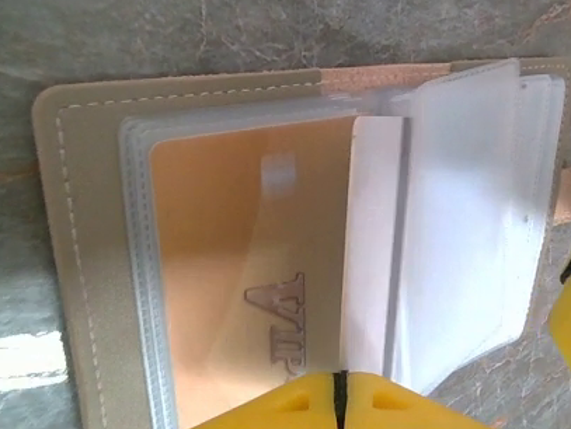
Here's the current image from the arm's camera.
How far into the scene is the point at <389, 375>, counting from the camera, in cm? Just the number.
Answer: 15.8
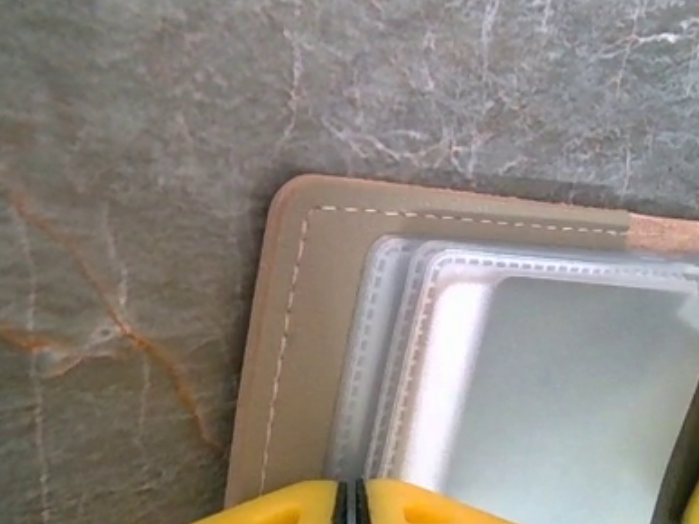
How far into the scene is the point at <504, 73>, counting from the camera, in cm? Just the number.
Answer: 9.3
